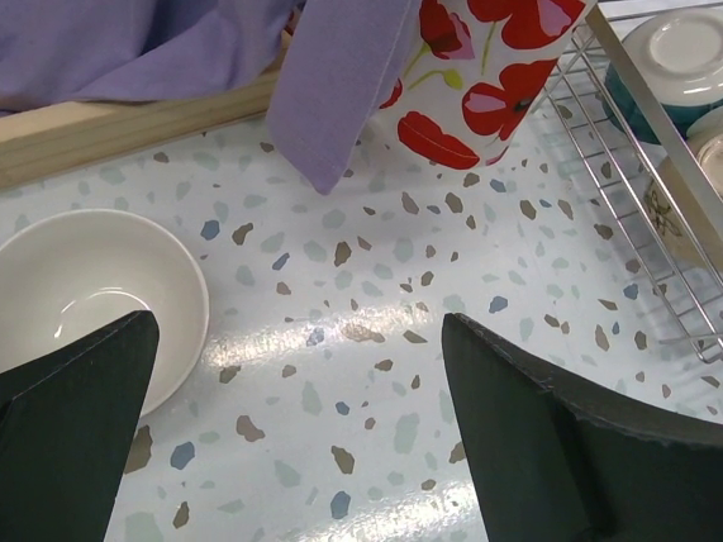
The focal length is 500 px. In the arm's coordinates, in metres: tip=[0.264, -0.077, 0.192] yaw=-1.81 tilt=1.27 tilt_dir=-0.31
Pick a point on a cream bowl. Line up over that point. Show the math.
Cream bowl: at (84, 302)
Where the gripper would land: (243, 395)
Error right in the picture: about -0.101 m
Error up in the picture: about 0.052 m
Picture right, in the arm's axes = (cos(yaw), sin(yaw)) = (cos(-1.81), sin(-1.81)) = (-0.237, -0.972)
Picture up, in the arm's axes = (-sin(yaw), cos(yaw)) = (0.972, -0.237)
Move = error right * picture right + error up * picture up = -0.101 * (-0.237, -0.972) + 0.052 * (0.972, -0.237) = (0.074, 0.086) m
New position = tip + move = (0.264, -0.077) + (0.074, 0.086) = (0.338, 0.009) m
Length of the move = sqrt(0.074^2 + 0.086^2) = 0.113 m
Lined up before moving (within 0.02 m)? 0.113 >= 0.02, so no
